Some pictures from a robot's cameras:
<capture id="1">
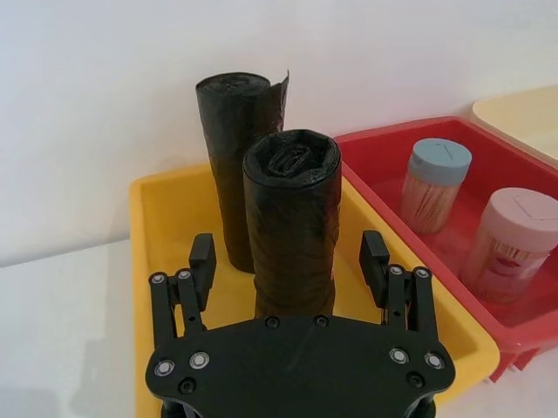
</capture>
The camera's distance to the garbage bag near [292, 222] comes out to 147 millimetres.
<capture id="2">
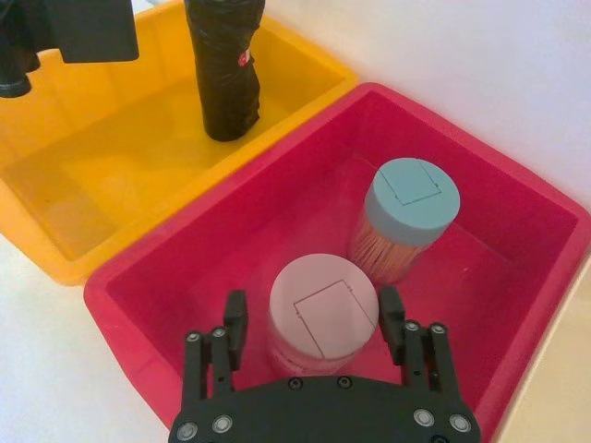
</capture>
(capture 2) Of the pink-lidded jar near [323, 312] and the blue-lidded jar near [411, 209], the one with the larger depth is the blue-lidded jar.
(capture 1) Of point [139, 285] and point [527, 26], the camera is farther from point [527, 26].
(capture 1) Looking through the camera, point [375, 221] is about 262 millimetres away.
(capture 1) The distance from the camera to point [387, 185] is 415 millimetres.
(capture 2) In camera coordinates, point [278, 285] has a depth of 164 millimetres.
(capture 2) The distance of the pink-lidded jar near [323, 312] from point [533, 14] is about 214 millimetres.
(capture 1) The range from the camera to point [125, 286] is 312 millimetres.
